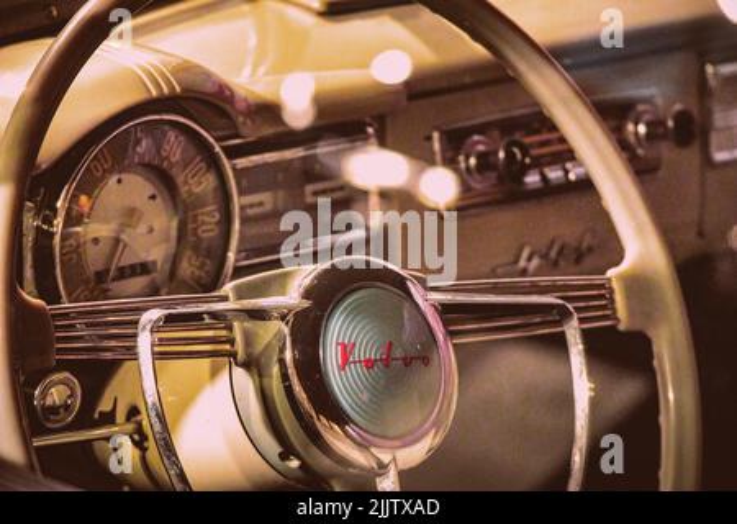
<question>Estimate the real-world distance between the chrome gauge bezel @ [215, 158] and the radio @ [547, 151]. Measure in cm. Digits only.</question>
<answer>29.1</answer>
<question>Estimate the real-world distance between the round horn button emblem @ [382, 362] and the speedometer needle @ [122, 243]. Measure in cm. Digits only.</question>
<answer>17.7</answer>
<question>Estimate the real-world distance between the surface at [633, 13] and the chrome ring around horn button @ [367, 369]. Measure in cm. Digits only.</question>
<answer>45.1</answer>
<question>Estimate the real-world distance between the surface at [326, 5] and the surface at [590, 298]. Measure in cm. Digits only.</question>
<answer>30.0</answer>
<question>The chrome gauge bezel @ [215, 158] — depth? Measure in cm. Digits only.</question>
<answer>122.7</answer>
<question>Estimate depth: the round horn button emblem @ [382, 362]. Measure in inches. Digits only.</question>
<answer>44.4</answer>
